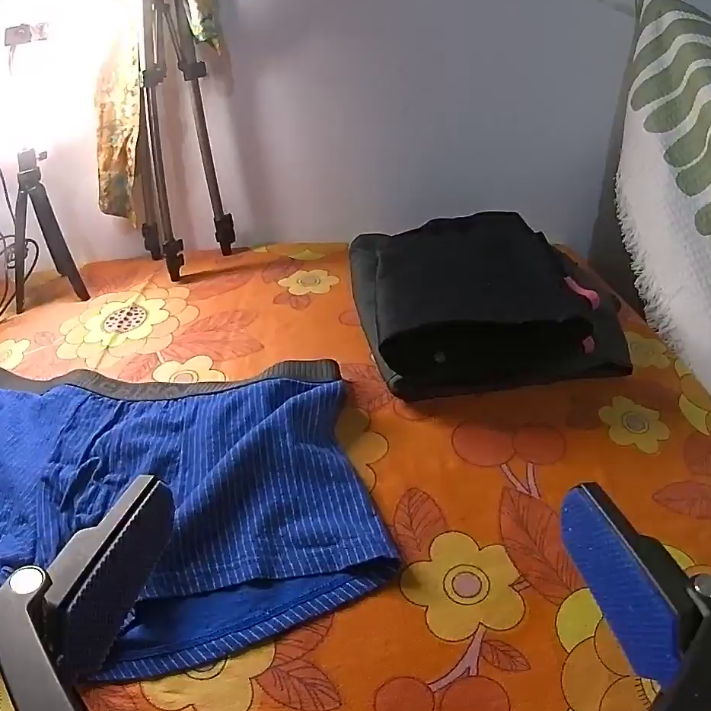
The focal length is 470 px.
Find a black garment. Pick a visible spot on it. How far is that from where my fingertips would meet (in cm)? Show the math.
Where the fingertips would meet: at (368, 479), depth ≈ 12.9 cm
Black garment: at (467, 304), depth ≈ 35.0 cm
Forward = object depth - fingertip depth = 35.0 - 12.9 = 22.1 cm
Right of the fingertips ≈ 7.8 cm
Down from the fingertips ≈ -7.2 cm
Distance = √(forward² + right² + down²) = √(22.1² + 7.8² + (-7.2)²) = 24.5 cm
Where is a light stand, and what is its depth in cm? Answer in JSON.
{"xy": [167, 14], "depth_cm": 40.4}
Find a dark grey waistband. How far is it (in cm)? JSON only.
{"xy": [315, 372], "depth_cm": 36.3}
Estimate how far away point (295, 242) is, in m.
0.631
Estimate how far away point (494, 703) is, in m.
0.174
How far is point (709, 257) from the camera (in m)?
0.416
